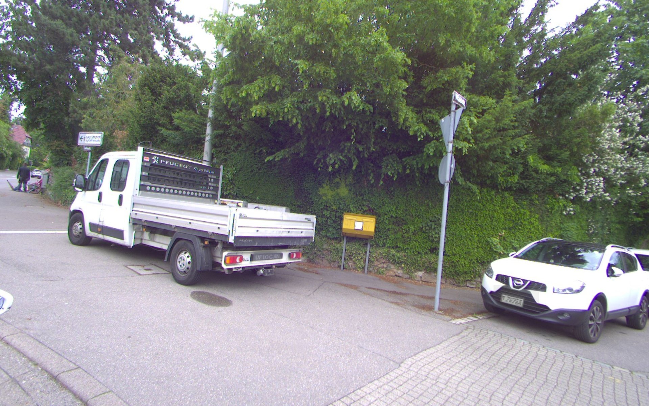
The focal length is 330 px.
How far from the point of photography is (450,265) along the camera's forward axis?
29.3 ft

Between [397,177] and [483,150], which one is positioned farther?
[397,177]

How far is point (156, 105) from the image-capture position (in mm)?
10198

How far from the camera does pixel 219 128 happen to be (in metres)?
10.3

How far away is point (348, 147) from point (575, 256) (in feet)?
19.4

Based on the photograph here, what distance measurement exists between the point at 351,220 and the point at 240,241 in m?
4.18

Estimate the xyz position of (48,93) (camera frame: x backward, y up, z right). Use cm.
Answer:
(-1626, 555, -1354)

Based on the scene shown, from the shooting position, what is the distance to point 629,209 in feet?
36.8

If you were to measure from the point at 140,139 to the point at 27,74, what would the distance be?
809 cm

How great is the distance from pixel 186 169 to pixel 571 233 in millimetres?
10509

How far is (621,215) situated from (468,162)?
6790mm

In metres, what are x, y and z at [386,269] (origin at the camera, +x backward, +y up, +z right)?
(-9.07, -1.50, 1.64)

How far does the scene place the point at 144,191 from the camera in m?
6.50

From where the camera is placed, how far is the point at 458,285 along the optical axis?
9046mm

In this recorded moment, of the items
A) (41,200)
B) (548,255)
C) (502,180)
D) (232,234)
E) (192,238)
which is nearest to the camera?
(232,234)

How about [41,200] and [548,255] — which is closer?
[548,255]

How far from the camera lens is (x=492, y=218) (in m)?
8.95

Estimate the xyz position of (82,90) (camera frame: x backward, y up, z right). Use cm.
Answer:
(-1738, 610, -1267)

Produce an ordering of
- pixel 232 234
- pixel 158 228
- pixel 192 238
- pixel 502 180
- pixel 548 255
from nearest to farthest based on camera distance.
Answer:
pixel 232 234, pixel 192 238, pixel 158 228, pixel 548 255, pixel 502 180

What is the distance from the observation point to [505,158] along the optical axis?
29.3 ft

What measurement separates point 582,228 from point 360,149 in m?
7.78

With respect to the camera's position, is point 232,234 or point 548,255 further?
point 548,255

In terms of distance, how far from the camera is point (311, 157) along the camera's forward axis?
8.70 m
